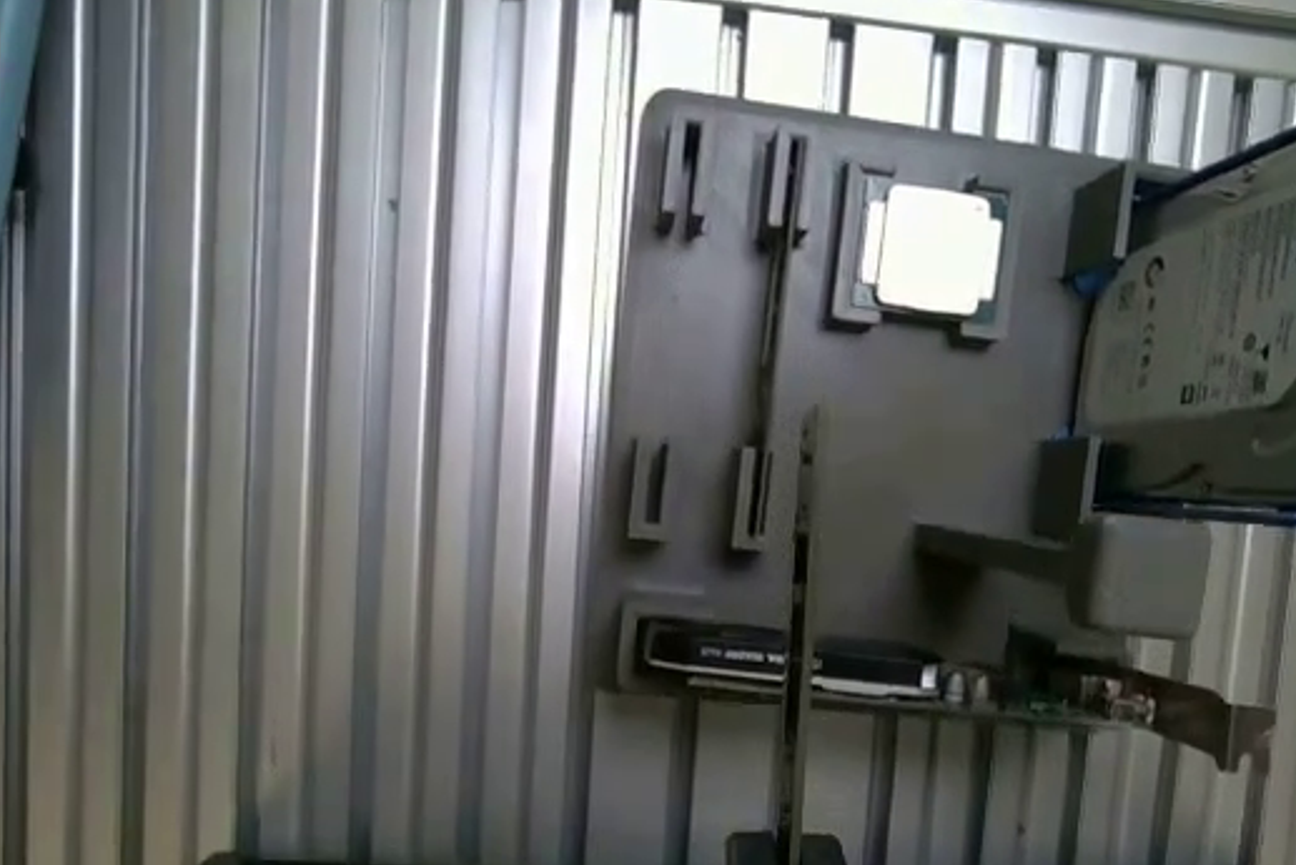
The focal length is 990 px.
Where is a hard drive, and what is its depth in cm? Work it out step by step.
Location: (1272, 339)
Opposite edges: (1277, 141), (1277, 505)
Size in the image = 505 - 141 = 364 px
Real size ≈ 10.4 cm
Depth = focal length × real size / size in the image = 990 × 10.4 / 364 = 28.3 cm
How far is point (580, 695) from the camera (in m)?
0.369
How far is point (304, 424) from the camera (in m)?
0.349
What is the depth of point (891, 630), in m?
0.373
